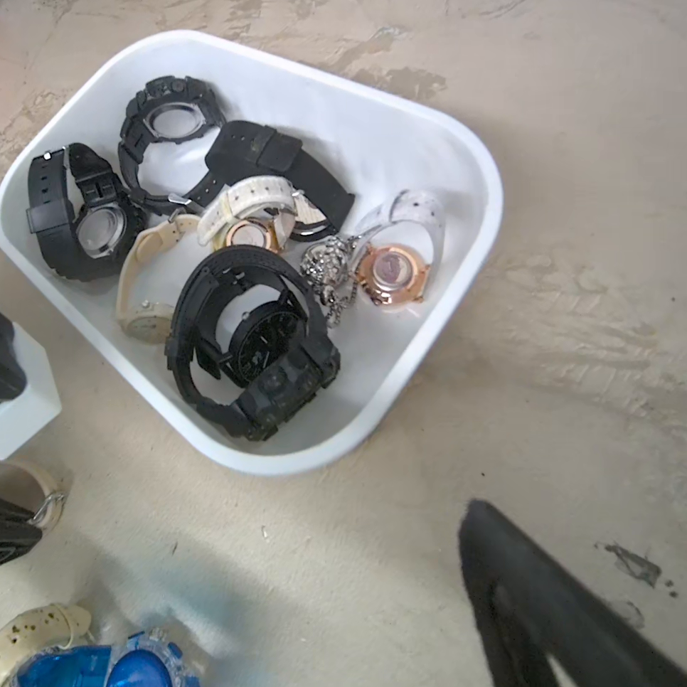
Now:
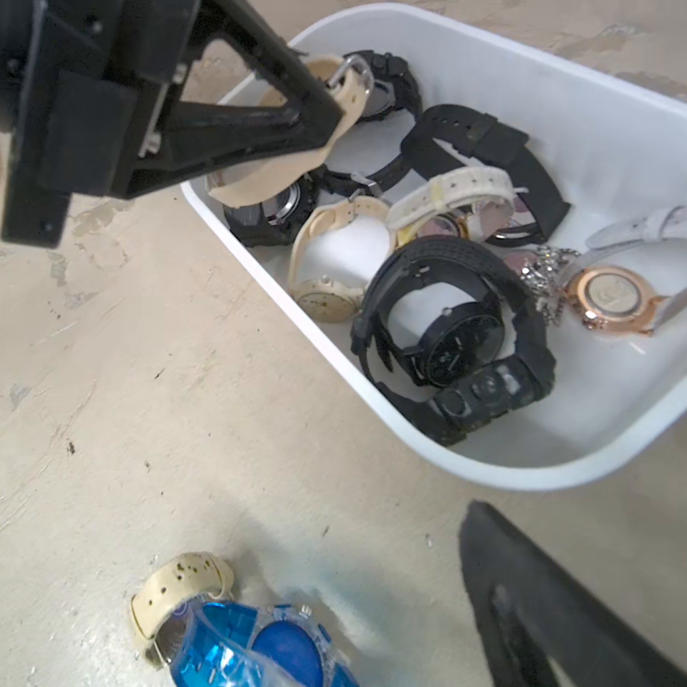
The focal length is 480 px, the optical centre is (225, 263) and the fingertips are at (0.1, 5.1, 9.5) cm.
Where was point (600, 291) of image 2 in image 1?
[384, 269]
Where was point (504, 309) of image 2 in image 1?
[302, 302]
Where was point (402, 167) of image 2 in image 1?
[214, 182]
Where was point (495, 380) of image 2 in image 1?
[278, 373]
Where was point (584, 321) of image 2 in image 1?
[373, 298]
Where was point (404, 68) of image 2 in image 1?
[203, 89]
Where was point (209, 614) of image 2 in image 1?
[50, 669]
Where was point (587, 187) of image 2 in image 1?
[366, 177]
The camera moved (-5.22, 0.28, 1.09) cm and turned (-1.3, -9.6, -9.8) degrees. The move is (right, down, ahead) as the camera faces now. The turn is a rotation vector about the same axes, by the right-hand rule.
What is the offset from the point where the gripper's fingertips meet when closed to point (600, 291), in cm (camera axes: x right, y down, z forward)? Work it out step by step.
Match in image 1: (384, 269)
Lens distortion: small
Corrected for the turn = (384, 269) rotated by (1.3, 9.6, 9.8) degrees = (476, 294)
Parallax in x = 476 - 600 = -124 px
Pixels from centre = 476 - 225 = 251 px
Depth = (focal length × move right - pixels from centre × move ahead) / parallax = (480 × (-5.22) - 251 × 1.09) / (-124) = (-2505.6 - 273.59) / (-124) = -2779.19 / (-124) = 22.4 cm
Right of the camera = (x - centre x) × depth / focal length = (600 - 225) × 22.4 / 480 = 17.5 cm
Down from the camera = (y - centre y) × depth / focal length = (291 - 263) × 22.4 / 480 = 1.3 cm
Offset = (right, down, depth) - fingertips = (17.5, 1.3, 22.4) - (0.1, 5.1, 9.5) = (17.4, -3.8, 12.9) cm
Would closing now pinch that exact spot? no
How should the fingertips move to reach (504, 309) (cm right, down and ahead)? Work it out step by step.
Match in image 1: (302, 302)
Lens distortion: small
Corrected for the turn = (302, 302) rotated by (1.3, 9.6, 9.8) degrees = (380, 313)
Parallax in x = 380 - 504 = -124 px
Pixels from centre = 380 - 225 = 155 px
Depth = (focal length × move right - pixels from centre × move ahead) / parallax = (480 × (-5.22) - 155 × 1.09) / (-124) = (-2505.6 - 168.95) / (-124) = -2674.55 / (-124) = 21.6 cm
Right of the camera ≈ 12.6 cm
Down from the camera ≈ 1.9 cm
Offset = (right, down, depth) - fingertips = (12.6, 1.9, 21.6) - (0.1, 5.1, 9.5) = (12.5, -3.2, 12.1) cm
Would closing now pinch that exact spot? no
